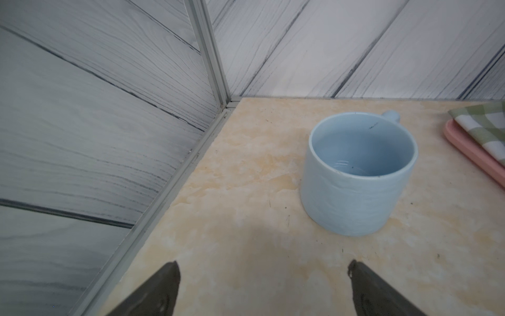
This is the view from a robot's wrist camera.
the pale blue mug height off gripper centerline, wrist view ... up 1.7cm
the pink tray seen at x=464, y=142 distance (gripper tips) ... 32.8cm
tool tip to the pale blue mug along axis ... 5.8cm
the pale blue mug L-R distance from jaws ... right 7.7cm
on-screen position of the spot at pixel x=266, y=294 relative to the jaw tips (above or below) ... below
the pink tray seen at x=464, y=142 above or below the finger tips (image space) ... above
